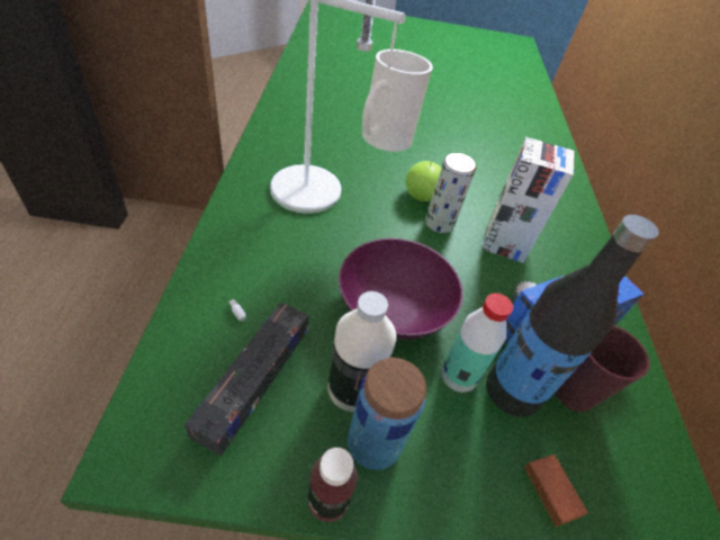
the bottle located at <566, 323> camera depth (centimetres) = 46.5
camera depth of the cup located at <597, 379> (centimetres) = 54.8
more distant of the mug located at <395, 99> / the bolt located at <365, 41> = bolt
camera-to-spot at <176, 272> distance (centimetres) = 68.9
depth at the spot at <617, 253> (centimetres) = 41.5
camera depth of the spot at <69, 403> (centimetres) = 138.1
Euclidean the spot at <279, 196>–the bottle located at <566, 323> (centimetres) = 52.1
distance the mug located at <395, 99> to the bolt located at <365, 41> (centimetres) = 19.1
